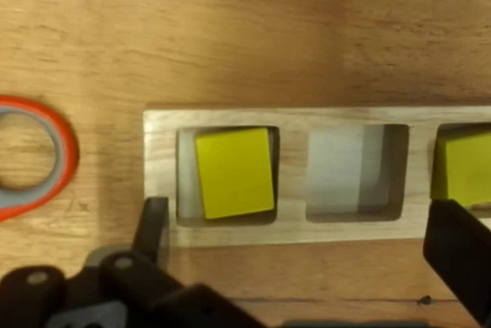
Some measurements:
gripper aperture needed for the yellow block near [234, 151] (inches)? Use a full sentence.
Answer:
The width across the yellow block near [234, 151] works out to 1.0 inches.
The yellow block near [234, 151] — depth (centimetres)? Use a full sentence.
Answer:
From where the picture was taken, the yellow block near [234, 151] is about 17.3 centimetres away.
